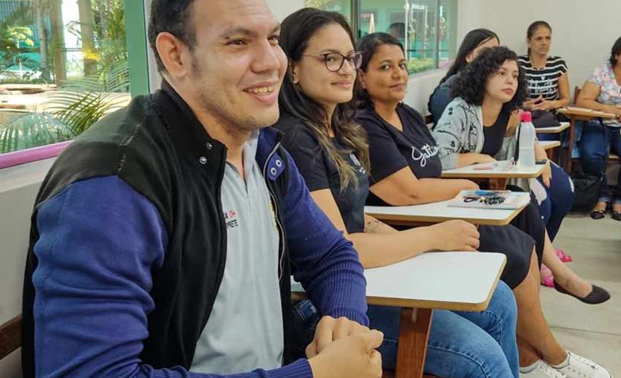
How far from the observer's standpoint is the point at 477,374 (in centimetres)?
148

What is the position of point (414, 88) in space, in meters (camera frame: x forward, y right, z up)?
(4.58, 0.68, 0.65)

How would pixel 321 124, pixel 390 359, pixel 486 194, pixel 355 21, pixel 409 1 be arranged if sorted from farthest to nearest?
pixel 409 1 > pixel 355 21 > pixel 486 194 > pixel 321 124 > pixel 390 359

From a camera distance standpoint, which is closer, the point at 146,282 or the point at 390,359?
the point at 146,282

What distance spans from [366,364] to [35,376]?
1.51 ft

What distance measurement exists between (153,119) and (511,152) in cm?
268

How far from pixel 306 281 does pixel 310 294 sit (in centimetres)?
3

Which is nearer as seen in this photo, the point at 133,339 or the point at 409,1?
the point at 133,339

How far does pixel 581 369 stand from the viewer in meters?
2.34

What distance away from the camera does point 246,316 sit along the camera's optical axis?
111 cm

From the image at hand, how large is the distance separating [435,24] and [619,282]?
120 inches

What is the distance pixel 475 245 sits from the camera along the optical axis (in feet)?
5.76

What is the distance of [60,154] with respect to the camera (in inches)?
38.7

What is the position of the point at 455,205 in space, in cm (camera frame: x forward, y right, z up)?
(227, 47, -5)

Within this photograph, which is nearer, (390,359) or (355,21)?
(390,359)

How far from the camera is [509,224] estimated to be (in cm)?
267

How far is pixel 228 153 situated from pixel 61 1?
0.82 m

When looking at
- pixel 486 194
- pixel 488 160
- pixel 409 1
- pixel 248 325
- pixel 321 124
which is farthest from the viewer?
pixel 409 1

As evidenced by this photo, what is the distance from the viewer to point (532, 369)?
229 centimetres

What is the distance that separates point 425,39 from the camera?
562 centimetres

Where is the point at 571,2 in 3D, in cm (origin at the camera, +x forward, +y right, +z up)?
(628, 231, 165)

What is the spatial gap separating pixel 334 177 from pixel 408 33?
3.54 meters

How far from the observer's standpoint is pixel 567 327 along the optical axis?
2950mm
